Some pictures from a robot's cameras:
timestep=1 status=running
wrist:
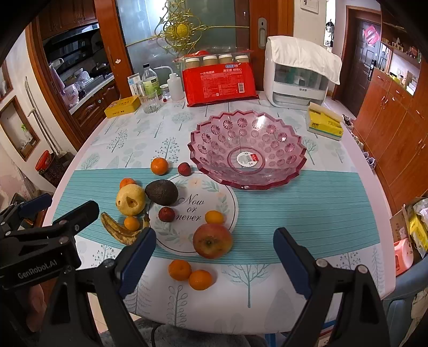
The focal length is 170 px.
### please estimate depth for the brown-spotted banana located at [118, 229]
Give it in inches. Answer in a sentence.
The brown-spotted banana located at [118, 229] sits about 11.3 inches away.

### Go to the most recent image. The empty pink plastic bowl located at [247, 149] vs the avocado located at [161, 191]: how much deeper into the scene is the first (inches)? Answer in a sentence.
It's 4.5 inches deeper.

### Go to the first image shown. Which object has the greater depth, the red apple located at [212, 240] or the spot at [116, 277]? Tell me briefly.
Probably the red apple located at [212, 240].

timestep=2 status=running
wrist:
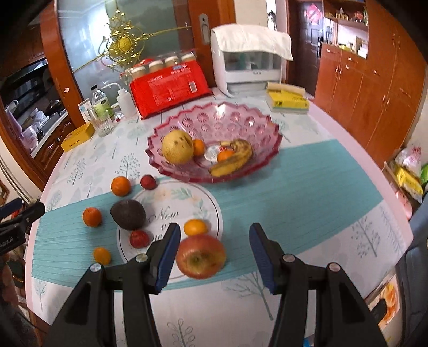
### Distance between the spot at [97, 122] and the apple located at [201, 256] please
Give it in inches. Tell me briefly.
About 23.6 inches.

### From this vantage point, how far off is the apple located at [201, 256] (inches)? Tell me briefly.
7.2 inches.

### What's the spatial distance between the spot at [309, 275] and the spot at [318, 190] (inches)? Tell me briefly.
Looks like 10.8 inches.

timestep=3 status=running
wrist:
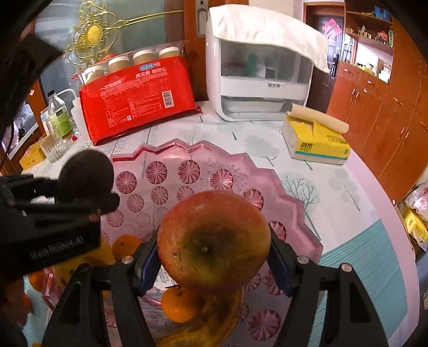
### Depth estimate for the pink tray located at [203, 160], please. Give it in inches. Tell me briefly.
Approximately 7.7 inches.

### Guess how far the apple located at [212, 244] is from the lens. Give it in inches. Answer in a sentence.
The depth is 3.0 inches.

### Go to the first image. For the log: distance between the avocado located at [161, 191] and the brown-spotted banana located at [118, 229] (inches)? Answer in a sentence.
It's about 5.0 inches.

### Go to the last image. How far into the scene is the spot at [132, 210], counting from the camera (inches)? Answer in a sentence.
The depth is 7.4 inches.

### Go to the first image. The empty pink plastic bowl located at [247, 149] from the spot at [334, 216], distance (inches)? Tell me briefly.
Straight line: 11.3 inches.

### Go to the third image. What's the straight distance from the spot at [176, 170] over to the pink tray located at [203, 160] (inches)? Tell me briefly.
About 1.5 inches apart.

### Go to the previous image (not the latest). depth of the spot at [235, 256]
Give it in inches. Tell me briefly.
Around 9.0 inches.

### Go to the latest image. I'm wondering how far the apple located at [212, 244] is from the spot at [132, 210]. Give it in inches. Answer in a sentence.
The distance is about 6.0 inches.

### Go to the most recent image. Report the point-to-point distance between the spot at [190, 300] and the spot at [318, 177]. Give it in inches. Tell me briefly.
Roughly 10.7 inches in a straight line.

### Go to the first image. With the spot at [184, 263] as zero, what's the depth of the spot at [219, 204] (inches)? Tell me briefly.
About 3.7 inches.

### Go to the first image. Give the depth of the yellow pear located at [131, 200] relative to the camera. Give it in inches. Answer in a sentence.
I'd estimate 12.3 inches.

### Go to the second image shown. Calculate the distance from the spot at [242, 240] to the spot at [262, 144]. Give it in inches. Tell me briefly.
About 7.8 inches.

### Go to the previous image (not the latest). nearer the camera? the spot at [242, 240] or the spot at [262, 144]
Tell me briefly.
The spot at [242, 240], by the look of it.

